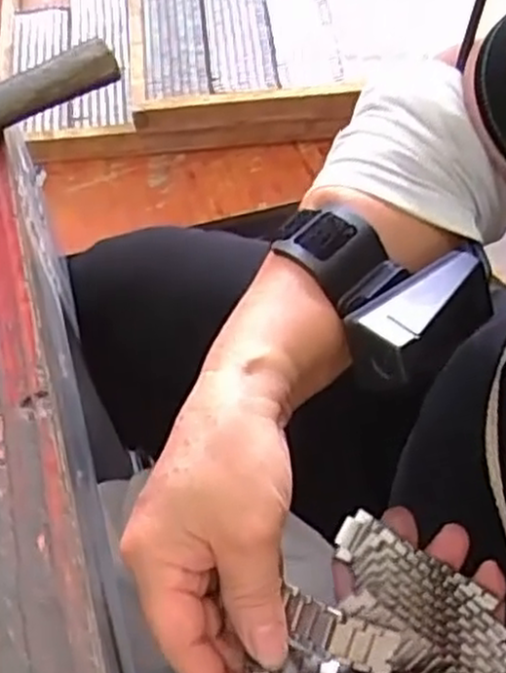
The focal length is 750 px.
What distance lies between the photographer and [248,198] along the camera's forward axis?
613 millimetres

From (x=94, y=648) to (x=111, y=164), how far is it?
45.9 cm

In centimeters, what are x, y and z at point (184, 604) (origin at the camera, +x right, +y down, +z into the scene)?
(-2.5, 9.8, 27.3)

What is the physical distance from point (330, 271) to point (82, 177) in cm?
36.5

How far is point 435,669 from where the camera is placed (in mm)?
295

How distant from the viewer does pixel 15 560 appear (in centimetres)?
25.5

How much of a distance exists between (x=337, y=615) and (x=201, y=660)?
53mm

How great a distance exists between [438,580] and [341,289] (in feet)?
0.41

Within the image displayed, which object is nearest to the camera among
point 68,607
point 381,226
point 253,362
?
point 68,607

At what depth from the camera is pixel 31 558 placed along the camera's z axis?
10.07 inches

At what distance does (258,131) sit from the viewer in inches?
24.67

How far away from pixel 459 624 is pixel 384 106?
229 mm

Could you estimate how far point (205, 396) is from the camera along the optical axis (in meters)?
0.29

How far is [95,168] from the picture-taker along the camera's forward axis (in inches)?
24.52

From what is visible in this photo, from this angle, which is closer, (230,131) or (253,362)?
(253,362)

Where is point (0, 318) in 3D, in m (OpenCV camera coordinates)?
(-0.102, -0.007, 0.299)

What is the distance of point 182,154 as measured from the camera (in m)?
0.63

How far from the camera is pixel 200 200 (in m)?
0.61

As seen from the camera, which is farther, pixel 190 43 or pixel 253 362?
pixel 190 43

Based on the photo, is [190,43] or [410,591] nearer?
[410,591]

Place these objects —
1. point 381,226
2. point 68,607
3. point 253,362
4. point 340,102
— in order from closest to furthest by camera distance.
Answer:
1. point 68,607
2. point 253,362
3. point 381,226
4. point 340,102

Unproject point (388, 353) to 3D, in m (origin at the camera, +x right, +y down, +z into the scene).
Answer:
(0.051, 0.006, 0.288)

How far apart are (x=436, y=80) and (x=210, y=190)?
219mm
